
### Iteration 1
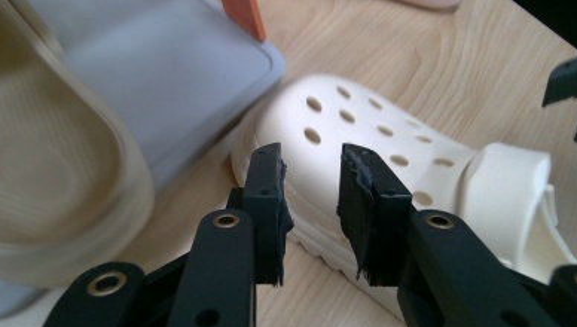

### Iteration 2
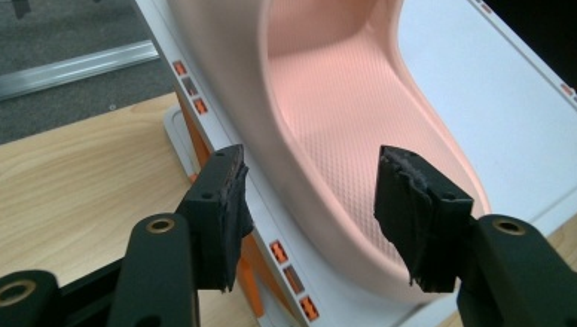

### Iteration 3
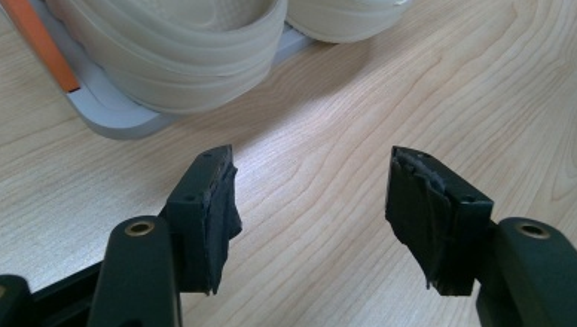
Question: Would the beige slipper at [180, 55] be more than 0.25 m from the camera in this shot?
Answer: no

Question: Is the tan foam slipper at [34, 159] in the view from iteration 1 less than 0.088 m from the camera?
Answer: no

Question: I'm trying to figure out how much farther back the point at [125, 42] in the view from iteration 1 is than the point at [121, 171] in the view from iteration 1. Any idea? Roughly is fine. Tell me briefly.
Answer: The point at [125, 42] in the view from iteration 1 is 0.09 m farther back.

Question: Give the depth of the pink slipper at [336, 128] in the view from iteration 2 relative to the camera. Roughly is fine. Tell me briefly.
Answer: Roughly 0.14 m.

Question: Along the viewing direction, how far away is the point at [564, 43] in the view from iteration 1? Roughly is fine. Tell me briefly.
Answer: Approximately 0.41 m.

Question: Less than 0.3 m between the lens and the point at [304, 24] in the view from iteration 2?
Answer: yes

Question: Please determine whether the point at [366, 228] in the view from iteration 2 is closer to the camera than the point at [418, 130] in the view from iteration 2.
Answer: yes

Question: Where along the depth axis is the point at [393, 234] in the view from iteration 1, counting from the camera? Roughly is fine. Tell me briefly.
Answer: 0.08 m.

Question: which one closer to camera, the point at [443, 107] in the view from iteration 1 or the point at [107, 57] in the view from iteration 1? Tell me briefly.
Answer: The nearer one is the point at [107, 57] in the view from iteration 1.

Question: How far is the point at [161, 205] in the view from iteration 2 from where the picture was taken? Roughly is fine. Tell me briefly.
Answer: 0.31 m from the camera.

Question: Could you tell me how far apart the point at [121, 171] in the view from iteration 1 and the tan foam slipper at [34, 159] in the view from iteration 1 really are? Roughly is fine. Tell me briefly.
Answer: About 0.05 m apart.

